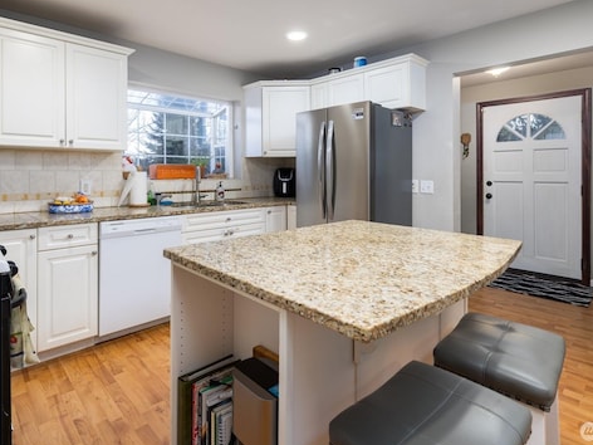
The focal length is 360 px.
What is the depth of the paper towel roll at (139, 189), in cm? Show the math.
Opposite edges: (137, 171), (138, 206)
True size ≈ 29.2 cm
Size in the image = √((138 − 137)² + (206 − 171)²) = 35 px
Distance from the camera = focal length × true size / size in the image = 360 × 29.2 / 35 = 300.3 cm
